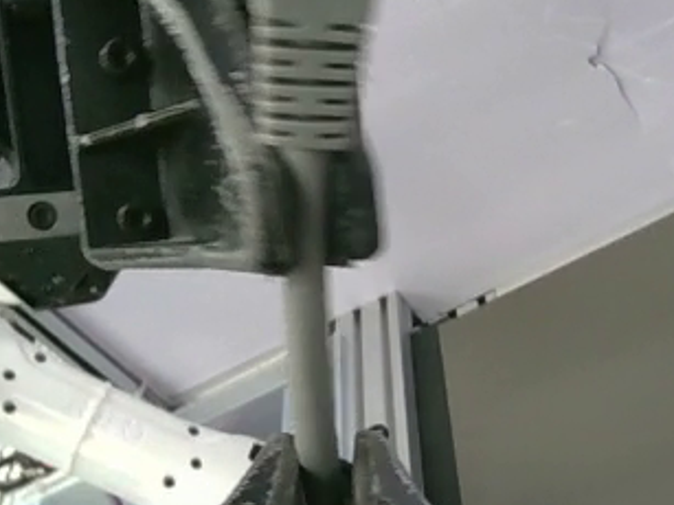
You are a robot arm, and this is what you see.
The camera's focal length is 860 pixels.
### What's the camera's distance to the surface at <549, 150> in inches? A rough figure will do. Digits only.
29

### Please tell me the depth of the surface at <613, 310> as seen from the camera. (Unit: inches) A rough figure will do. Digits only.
26

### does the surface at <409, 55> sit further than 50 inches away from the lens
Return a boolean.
False

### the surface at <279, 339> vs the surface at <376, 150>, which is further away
surface at <279, 339>

